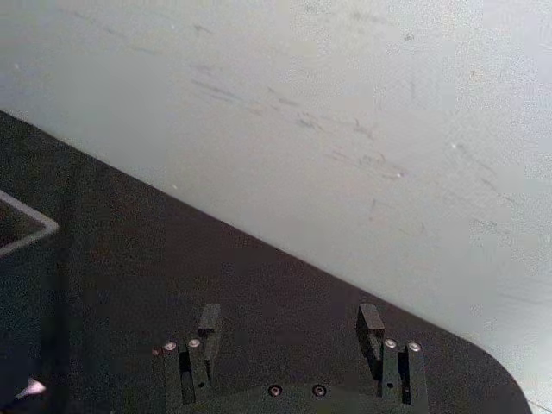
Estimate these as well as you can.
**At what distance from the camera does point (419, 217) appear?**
I'd estimate 39.3 centimetres.

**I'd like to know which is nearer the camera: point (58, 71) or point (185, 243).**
Point (185, 243), I think.

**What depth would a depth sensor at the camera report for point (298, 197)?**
The depth is 43.1 centimetres.

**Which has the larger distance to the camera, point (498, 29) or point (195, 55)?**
Point (195, 55).

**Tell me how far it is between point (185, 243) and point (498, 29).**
It's about 38.0 centimetres.

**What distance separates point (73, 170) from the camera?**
44.7 centimetres.

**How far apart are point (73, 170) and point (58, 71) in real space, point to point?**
It's about 15.1 centimetres.

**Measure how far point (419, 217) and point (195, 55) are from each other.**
About 32.8 centimetres.

